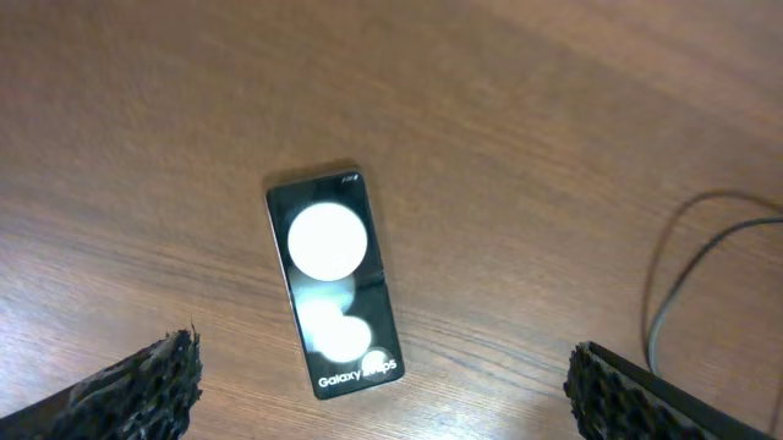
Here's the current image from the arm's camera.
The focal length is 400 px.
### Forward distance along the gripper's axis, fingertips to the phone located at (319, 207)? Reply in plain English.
About 21.0 centimetres along the axis.

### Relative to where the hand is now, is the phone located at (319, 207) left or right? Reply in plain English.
My answer: left.

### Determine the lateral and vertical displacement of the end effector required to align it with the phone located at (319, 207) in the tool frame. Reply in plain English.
Go 5.5 centimetres to the left and 5.3 centimetres down.

